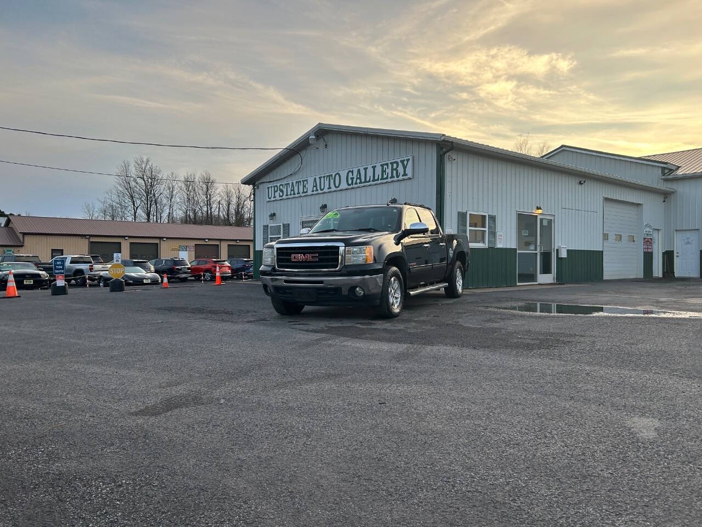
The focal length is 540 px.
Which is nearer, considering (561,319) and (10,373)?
(10,373)

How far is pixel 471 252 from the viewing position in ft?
56.0

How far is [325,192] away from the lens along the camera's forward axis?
68.0 ft

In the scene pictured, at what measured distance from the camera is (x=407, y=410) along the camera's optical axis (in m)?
4.13

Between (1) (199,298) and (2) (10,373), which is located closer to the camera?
(2) (10,373)

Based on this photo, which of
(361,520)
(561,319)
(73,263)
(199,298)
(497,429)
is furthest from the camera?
(73,263)

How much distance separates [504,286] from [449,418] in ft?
49.0

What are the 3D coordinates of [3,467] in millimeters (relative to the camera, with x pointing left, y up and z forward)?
(2010, -1180, 3113)

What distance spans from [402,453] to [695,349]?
4808mm

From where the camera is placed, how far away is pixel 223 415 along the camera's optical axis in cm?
408

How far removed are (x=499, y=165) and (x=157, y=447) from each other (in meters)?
16.2

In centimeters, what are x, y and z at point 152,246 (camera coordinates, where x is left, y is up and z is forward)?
(1859, 162, 5053)

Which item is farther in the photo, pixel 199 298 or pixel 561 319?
pixel 199 298

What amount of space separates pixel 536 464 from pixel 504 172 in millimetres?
16023

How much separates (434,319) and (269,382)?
4.82 meters

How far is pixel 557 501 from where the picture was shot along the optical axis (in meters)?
2.66

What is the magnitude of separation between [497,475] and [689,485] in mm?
967

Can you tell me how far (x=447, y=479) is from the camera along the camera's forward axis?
292 centimetres

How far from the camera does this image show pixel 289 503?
269 cm

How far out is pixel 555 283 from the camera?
66.2 feet

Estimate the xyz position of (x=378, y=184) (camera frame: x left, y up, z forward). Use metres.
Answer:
(-0.92, 2.68, 18.23)

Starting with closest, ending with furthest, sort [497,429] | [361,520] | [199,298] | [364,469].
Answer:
[361,520] → [364,469] → [497,429] → [199,298]

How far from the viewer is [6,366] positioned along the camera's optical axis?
5.90 m
